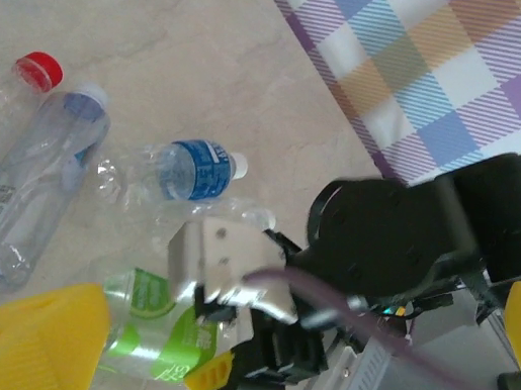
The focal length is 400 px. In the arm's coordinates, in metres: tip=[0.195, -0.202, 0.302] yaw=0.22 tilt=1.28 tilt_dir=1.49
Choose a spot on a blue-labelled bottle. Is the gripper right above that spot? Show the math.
Blue-labelled bottle: pixel (35, 182)
Spot straight below the gripper: below the image
Gap right in the image ≈ -0.044 m
Gap up in the image ≈ 0.135 m
Image right, in the arm's axes = (cos(yaw), sin(yaw)) = (cos(0.22), sin(0.22)) = (0.976, 0.218)
Image up, in the arm's axes = (-sin(yaw), cos(yaw)) = (-0.218, 0.976)
Move = gap right · image right + gap up · image up = -0.044 · (0.976, 0.218) + 0.135 · (-0.218, 0.976) = (-0.072, 0.122) m
Target = tip + move = (0.195, -0.202) + (-0.072, 0.122) = (0.123, -0.080) m
Distance to move = √((-0.072)² + 0.122²) = 0.142 m
Lined up (within 0.02 m)? 0.142 ≥ 0.02, so no
